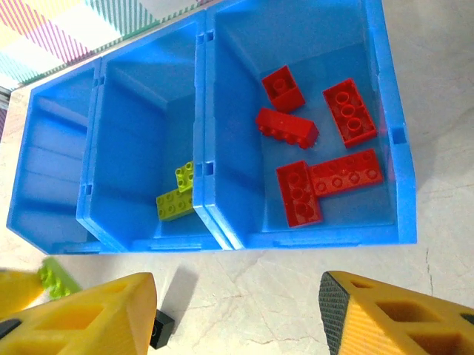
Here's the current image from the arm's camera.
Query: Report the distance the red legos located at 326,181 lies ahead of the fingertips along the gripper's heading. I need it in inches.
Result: 7.5in
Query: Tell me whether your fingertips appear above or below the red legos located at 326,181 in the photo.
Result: below
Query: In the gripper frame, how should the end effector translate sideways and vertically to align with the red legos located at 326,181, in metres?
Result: 0.090m to the right / 0.059m down
